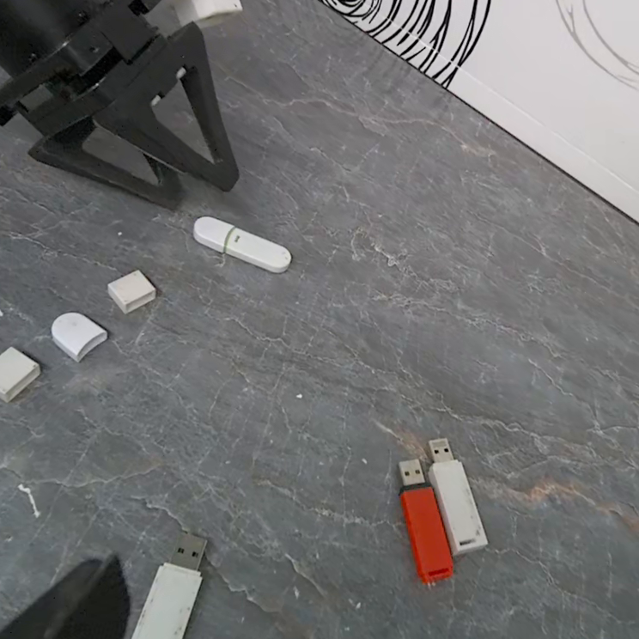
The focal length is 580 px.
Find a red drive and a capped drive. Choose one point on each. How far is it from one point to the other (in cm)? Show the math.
Red drive: pixel (426, 534), depth: about 27.7 cm
Capped drive: pixel (242, 243), depth: about 35.0 cm
Offset across the image: about 17.1 cm
Depth offset = 35.0 - 27.7 = 7.3 cm
Straight-line distance = sqrt(offset across the image^2 + depth offset^2) = sqrt(17.1^2 + 7.3^2) = 18.6 cm
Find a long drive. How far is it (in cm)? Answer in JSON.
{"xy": [162, 621], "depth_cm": 22.1}
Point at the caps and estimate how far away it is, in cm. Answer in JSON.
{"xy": [78, 337], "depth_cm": 27.9}
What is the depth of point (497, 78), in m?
0.588
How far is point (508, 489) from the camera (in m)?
0.317
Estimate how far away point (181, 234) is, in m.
0.348
